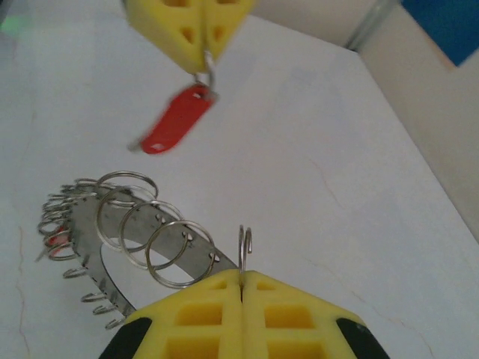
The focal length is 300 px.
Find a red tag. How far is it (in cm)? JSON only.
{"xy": [193, 101], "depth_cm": 12.7}
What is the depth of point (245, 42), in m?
0.556
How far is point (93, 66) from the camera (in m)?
0.365
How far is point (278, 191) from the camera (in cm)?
37.1
